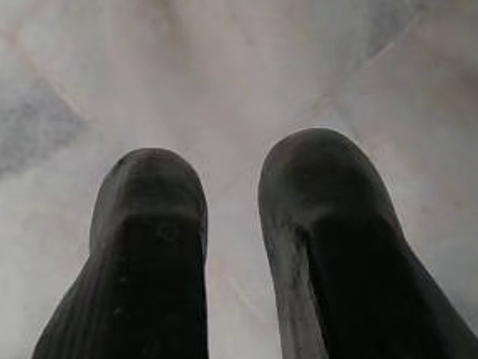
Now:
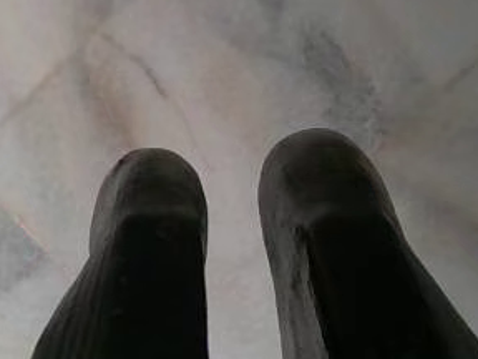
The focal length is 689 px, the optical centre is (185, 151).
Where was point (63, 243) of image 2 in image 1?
[103, 113]
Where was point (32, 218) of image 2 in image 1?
[72, 88]
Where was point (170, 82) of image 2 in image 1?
out of view
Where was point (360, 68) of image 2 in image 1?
out of view
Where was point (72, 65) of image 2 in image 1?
out of view
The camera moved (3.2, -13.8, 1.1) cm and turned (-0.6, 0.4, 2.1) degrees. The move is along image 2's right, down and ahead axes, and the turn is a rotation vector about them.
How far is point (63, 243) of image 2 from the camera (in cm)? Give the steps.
Same point in image 1: (103, 113)
Lens distortion: small
Without the rotation = (103, 113) rotated by (0.6, -0.4, -2.1) degrees = (97, 109)
Disparity in y = 109 - 243 = -134 px
Pixels from centre = 109 - 151 = -42 px
Depth = (focal length * move down - pixels from centre * move ahead) / disparity = (689 * (-13.8) - (-42) * 1.1) / (-134) = (-9508.2 - (-46.2)) / (-134) = -9462 / (-134) = 70.6 cm
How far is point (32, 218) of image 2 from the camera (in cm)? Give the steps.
Same point in image 1: (72, 88)
Lens distortion: small
Without the rotation = (72, 88) rotated by (0.6, -0.4, -2.1) degrees = (65, 85)
Disparity in y = 85 - 218 = -133 px
Pixels from centre = 85 - 151 = -66 px
Depth = (focal length * move down - pixels from centre * move ahead) / disparity = (689 * (-13.8) - (-66) * 1.1) / (-133) = (-9508.2 - (-72.6)) / (-133) = -9435.6 / (-133) = 70.9 cm
